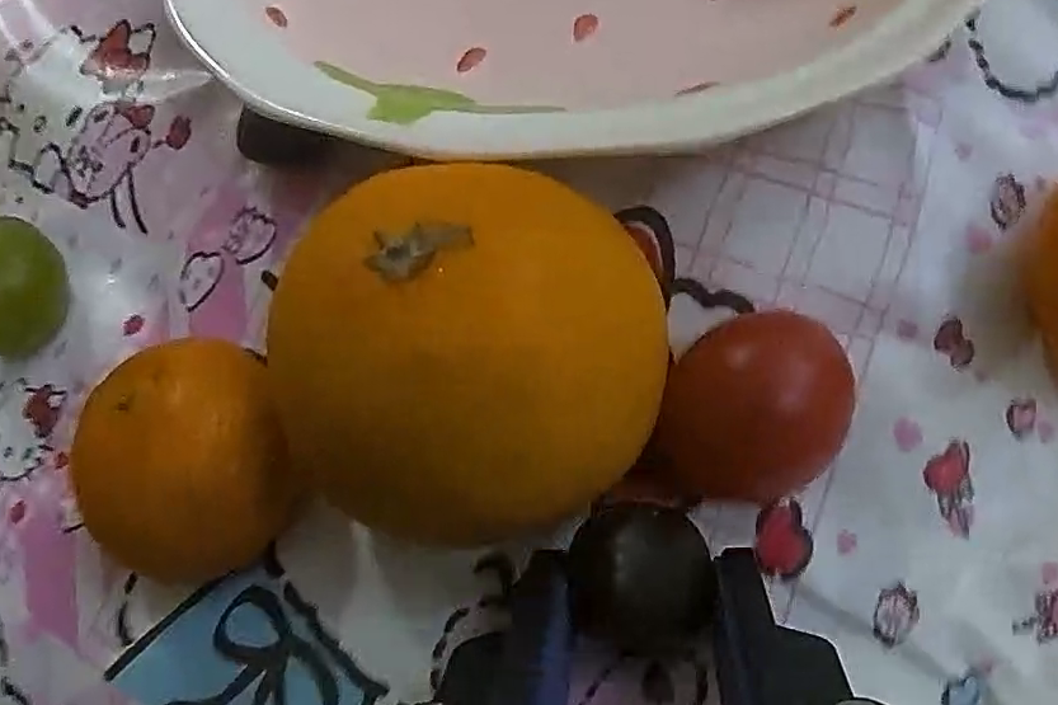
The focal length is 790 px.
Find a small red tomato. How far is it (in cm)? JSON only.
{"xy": [755, 410], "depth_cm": 11.5}
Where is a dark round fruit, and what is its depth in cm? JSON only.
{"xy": [643, 577], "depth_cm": 10.9}
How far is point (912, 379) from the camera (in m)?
0.13
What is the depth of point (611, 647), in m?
0.12
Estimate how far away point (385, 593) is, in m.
0.12
